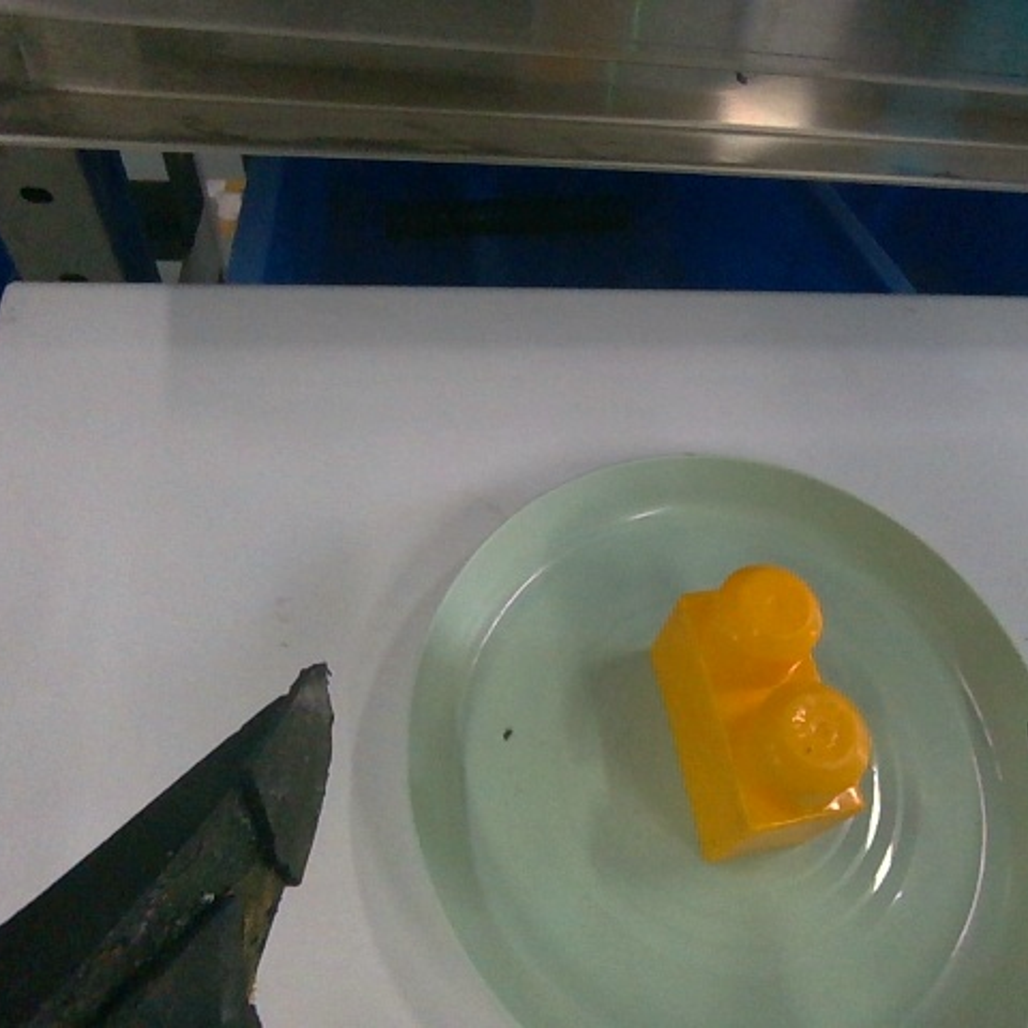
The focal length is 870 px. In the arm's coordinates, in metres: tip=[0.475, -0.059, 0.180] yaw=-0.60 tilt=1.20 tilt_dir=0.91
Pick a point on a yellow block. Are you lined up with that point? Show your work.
Yellow block: at (759, 718)
Going straight down, the gripper lands at: (566, 970)
Error right in the picture: about 0.040 m
Error up in the picture: about 0.046 m
Picture right, in the arm's axes = (cos(yaw), sin(yaw)) = (cos(-0.60), sin(-0.60)) = (0.825, -0.565)
Picture up, in the arm's axes = (-sin(yaw), cos(yaw)) = (0.565, 0.825)
Move = error right * picture right + error up * picture up = 0.040 * (0.825, -0.565) + 0.046 * (0.565, 0.825) = (0.059, 0.015) m
Goal = tip + move = (0.475, -0.059) + (0.059, 0.015) = (0.534, -0.044) m
Distance to move = sqrt(0.059^2 + 0.015^2) = 0.061 m
Lined up (within 0.02 m)? 0.061 >= 0.02, so no
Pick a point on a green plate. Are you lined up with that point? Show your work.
Green plate: at (540, 857)
Going straight down, the gripper lands at: (566, 970)
Error right in the picture: about -0.007 m
Error up in the picture: about 0.026 m
Picture right, in the arm's axes = (cos(yaw), sin(yaw)) = (cos(-0.60), sin(-0.60)) = (0.825, -0.565)
Picture up, in the arm's axes = (-sin(yaw), cos(yaw)) = (0.565, 0.825)
Move = error right * picture right + error up * picture up = -0.007 * (0.825, -0.565) + 0.026 * (0.565, 0.825) = (0.009, 0.025) m
Goal = tip + move = (0.475, -0.059) + (0.009, 0.025) = (0.484, -0.034) m
Distance to move = sqrt(0.009^2 + 0.025^2) = 0.027 m
Lined up (within 0.02 m)? 0.027 >= 0.02, so no
